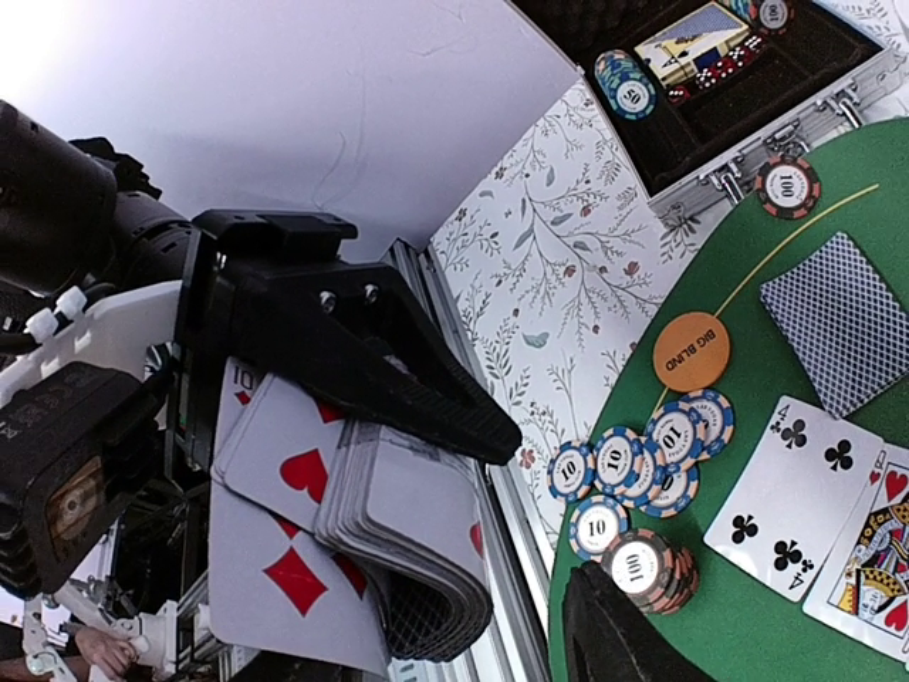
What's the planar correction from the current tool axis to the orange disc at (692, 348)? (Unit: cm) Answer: You'd move 13.3 cm right and 2.6 cm down.
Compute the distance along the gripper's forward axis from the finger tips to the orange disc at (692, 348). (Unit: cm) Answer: 16.5 cm more.
